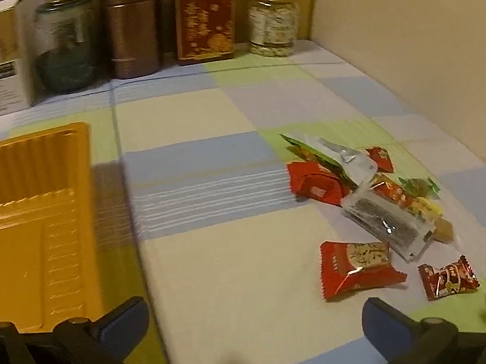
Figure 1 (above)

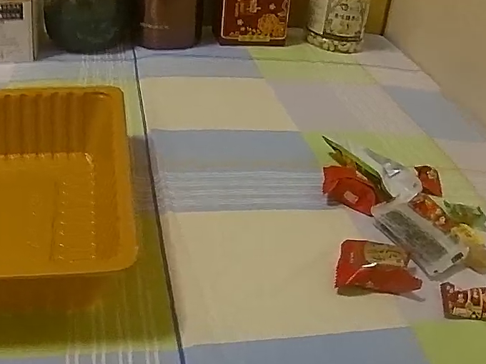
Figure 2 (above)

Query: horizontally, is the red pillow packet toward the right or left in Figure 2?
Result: right
